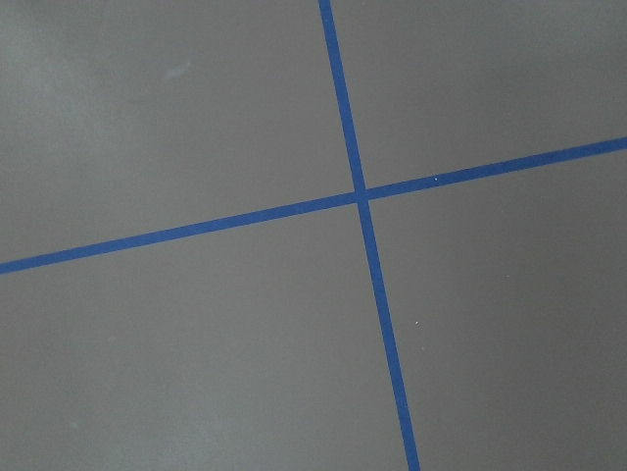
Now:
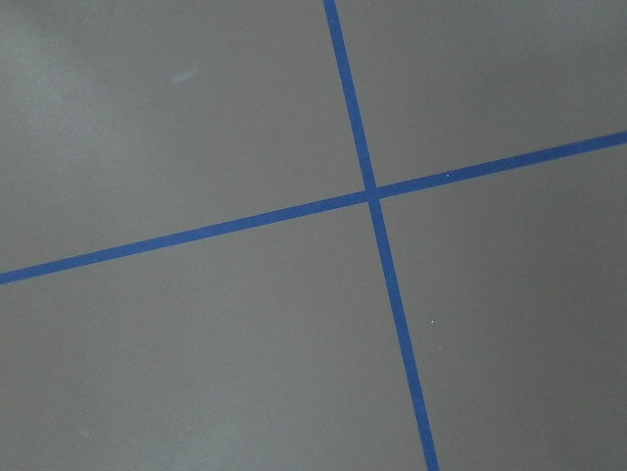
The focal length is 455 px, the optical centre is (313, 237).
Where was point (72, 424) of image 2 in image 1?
[62, 413]
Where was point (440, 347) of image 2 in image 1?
[424, 348]
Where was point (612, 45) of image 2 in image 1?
[605, 53]
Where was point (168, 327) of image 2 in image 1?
[157, 321]
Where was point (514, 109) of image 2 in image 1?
[505, 115]
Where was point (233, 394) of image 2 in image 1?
[220, 388]
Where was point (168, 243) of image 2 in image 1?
[158, 239]
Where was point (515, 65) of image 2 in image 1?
[508, 70]
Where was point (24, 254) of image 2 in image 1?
[14, 245]
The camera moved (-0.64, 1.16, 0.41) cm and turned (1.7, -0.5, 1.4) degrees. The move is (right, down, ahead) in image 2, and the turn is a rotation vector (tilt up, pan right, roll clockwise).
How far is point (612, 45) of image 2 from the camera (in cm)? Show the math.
In image 1: (605, 53)
Lens distortion: small
Corrected for the turn = (605, 53) rotated by (-1.7, 0.5, -1.4) degrees = (603, 61)
Disparity in y = 61 - 45 = 16 px
Pixels from centre = 61 - 237 = -176 px
Depth = (focal length × move down - pixels from centre × move ahead) / disparity = (455 × 1.16 - (-176) × 0.41) / 16 = (527.8 - (-72.16)) / 16 = 599.96 / 16 = 37.5 cm
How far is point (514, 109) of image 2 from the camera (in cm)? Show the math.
In image 1: (505, 115)
Lens distortion: small
Corrected for the turn = (505, 115) rotated by (-1.7, 0.5, -1.4) degrees = (505, 124)
Disparity in y = 124 - 109 = 15 px
Pixels from centre = 124 - 237 = -113 px
Depth = (focal length × move down - pixels from centre × move ahead) / disparity = (455 × 1.16 - (-113) × 0.41) / 15 = (527.8 - (-46.33)) / 15 = 574.13 / 15 = 38.3 cm
